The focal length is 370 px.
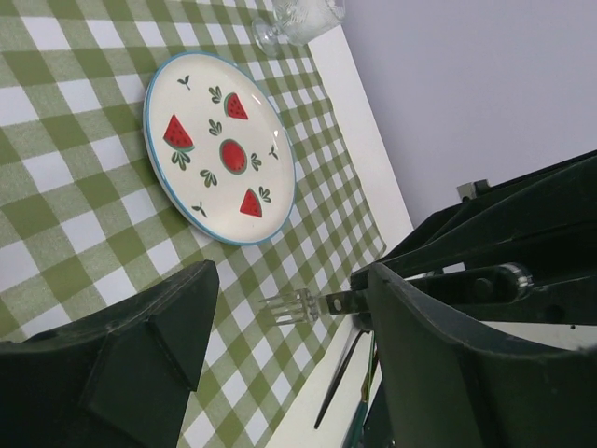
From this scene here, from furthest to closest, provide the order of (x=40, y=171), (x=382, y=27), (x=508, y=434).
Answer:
1. (x=382, y=27)
2. (x=40, y=171)
3. (x=508, y=434)

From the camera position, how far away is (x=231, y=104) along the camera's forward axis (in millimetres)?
415

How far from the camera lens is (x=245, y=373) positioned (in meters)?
0.362

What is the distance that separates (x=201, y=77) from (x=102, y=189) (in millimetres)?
172

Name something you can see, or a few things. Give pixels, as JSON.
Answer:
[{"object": "fork", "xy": [291, 305]}]

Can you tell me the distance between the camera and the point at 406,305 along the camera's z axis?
9.5 centimetres

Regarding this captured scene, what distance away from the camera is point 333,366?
48.7cm

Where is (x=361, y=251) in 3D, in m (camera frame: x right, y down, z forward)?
(0.100, 0.041, 0.618)

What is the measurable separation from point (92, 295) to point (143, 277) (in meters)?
0.041

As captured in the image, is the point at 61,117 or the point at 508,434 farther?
the point at 61,117

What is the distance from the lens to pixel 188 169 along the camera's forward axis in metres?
0.345

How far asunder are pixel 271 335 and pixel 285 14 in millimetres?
388

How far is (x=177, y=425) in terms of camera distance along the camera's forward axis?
0.344ft

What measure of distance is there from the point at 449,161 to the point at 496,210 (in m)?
0.702

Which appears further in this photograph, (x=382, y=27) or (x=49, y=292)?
(x=382, y=27)

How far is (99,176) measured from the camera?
11.11 inches

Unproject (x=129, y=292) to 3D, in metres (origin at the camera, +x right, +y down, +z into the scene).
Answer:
(-0.135, 0.051, 0.283)

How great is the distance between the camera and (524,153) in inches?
28.60
